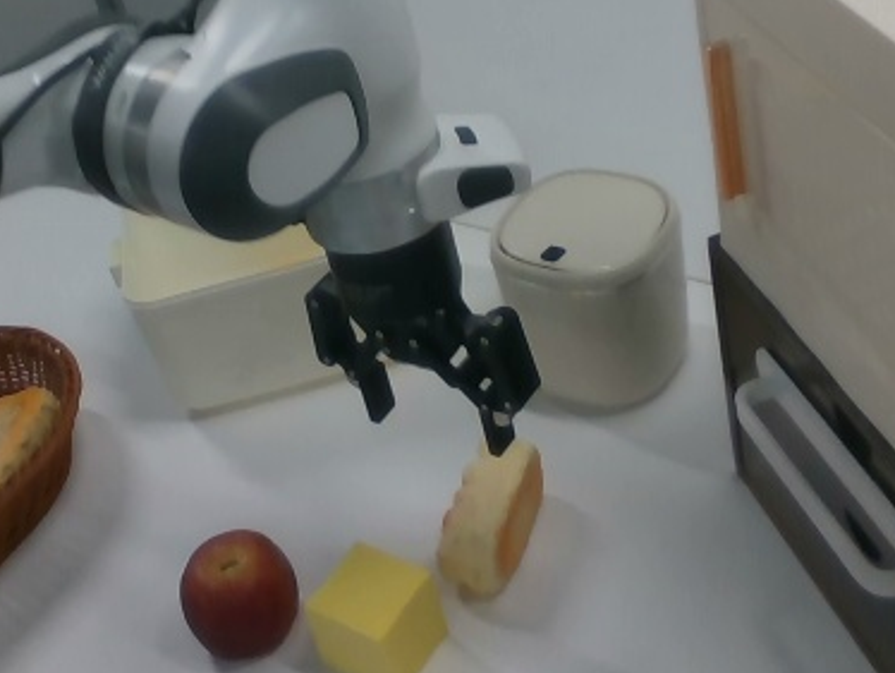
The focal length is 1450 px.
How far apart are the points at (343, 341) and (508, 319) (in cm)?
13.9
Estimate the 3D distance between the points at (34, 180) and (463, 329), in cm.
25.9
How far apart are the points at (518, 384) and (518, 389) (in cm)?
0.4
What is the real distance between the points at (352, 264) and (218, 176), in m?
0.151
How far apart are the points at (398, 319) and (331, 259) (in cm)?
5.1
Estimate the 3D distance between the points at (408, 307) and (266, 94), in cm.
18.9
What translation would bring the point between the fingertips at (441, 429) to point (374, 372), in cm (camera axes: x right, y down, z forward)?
-4.2, -3.5, 0.9
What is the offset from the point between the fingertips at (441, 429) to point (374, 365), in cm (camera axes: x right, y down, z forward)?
-4.2, -4.0, 1.0
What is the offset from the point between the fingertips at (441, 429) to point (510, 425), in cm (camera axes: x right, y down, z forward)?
3.9, -1.0, -4.4
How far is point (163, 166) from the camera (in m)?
0.690
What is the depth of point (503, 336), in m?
0.829
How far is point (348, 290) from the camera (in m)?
0.831
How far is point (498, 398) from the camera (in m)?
0.856
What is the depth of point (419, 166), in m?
0.782
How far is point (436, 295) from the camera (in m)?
0.827
